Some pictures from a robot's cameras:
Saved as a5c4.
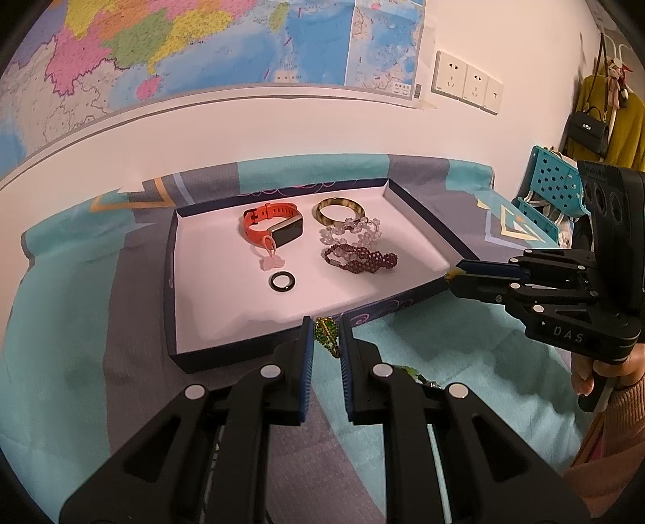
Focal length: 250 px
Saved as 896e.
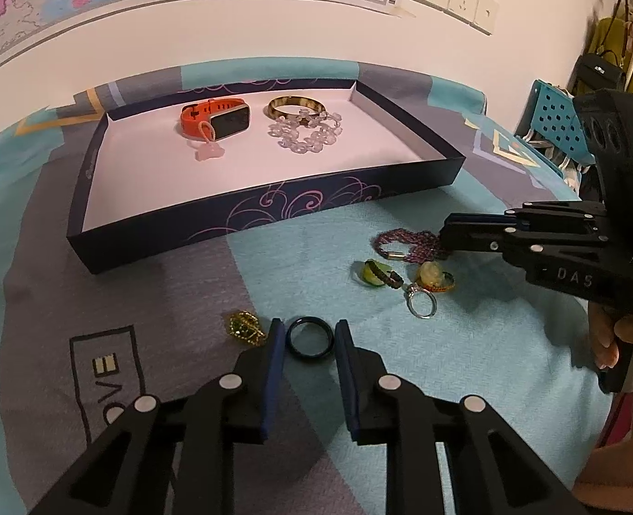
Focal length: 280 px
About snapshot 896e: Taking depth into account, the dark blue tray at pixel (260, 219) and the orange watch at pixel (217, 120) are 11 cm apart.
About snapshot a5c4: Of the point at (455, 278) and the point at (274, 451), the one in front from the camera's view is the point at (274, 451).
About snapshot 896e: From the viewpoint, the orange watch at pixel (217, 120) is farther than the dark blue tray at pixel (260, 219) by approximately 4 cm.
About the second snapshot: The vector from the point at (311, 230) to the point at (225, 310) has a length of 7 cm.
